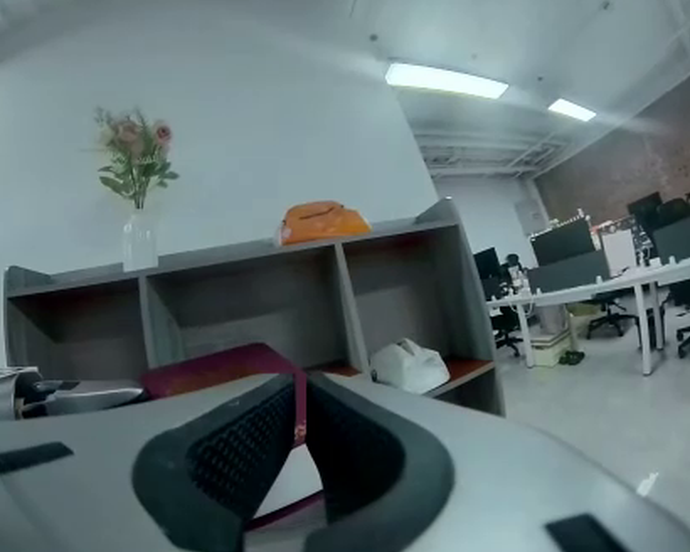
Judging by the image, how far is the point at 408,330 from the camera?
0.555 m

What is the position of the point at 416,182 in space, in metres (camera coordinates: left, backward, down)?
(-0.195, -0.648, -0.245)

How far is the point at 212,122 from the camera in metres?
0.520

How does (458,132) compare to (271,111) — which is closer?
(271,111)

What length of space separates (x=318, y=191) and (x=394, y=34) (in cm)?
189.6

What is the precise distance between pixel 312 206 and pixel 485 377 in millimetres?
476

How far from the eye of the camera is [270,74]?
0.591 m

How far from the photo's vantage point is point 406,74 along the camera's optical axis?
1.469m

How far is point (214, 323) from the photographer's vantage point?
17.53 inches

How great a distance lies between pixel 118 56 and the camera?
18.22 inches

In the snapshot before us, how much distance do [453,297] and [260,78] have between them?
0.774 metres

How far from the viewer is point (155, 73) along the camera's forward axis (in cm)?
49.4

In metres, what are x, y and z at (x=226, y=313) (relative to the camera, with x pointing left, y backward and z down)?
(0.225, -0.455, 0.077)

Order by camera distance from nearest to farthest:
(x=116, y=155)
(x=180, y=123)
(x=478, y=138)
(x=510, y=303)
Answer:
(x=116, y=155) → (x=180, y=123) → (x=510, y=303) → (x=478, y=138)

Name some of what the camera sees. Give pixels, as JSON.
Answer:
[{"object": "book", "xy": [214, 372]}]

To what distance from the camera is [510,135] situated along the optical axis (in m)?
3.207

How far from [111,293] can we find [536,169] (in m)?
6.063

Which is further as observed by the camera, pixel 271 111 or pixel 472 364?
pixel 271 111
